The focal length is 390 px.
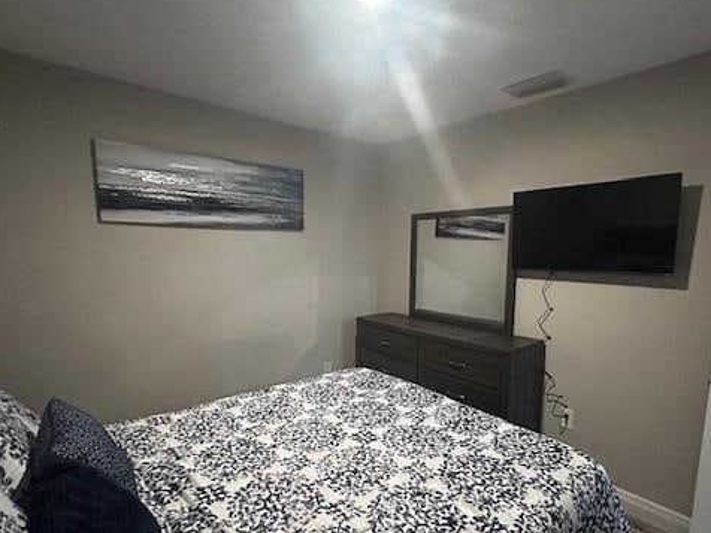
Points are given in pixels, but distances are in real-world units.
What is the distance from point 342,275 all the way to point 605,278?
2077 millimetres

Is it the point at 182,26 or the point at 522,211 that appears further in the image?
the point at 522,211

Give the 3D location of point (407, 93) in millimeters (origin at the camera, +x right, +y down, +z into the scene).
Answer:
(341, -1088, 2574)

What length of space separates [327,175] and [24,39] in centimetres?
194

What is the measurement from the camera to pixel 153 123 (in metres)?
2.64

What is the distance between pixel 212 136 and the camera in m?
2.86

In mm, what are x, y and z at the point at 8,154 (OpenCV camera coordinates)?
(-1821, -573, 2232)

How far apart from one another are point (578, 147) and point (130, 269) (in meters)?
2.91

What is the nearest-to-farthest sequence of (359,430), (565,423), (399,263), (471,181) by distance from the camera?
1. (359,430)
2. (565,423)
3. (471,181)
4. (399,263)

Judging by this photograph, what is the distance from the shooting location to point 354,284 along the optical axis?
3.64 m

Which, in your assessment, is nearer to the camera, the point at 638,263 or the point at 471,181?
the point at 638,263

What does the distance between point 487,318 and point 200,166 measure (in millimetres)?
2306

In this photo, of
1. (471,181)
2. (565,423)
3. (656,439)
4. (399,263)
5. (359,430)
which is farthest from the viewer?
(399,263)

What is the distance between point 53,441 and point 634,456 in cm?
274

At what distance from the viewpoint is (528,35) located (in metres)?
1.86

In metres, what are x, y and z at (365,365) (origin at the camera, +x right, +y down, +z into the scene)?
(0.09, 0.87, 3.30)

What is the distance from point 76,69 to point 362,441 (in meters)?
2.56

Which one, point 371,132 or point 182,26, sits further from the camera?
point 371,132

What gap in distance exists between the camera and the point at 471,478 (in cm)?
127

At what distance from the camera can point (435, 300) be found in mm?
3289

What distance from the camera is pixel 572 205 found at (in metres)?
2.34

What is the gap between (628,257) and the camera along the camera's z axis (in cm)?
209

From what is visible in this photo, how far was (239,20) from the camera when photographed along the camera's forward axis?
1854 millimetres
